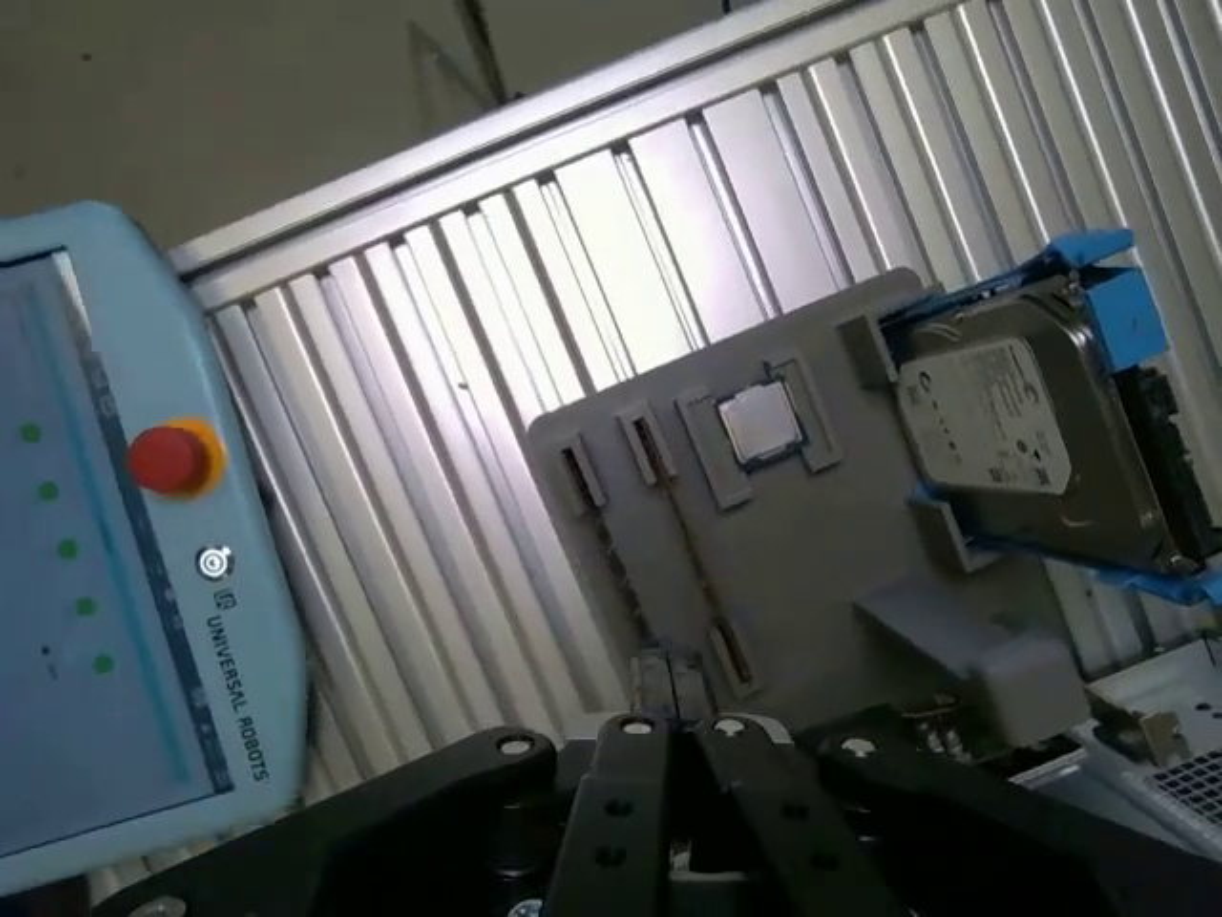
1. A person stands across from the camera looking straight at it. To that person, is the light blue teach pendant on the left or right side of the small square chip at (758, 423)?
right
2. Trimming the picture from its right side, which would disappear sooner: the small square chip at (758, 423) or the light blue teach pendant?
the small square chip
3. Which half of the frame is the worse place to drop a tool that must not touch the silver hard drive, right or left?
right
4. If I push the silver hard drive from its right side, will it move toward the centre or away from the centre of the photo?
toward the centre
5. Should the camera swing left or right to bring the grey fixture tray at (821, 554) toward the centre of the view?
right
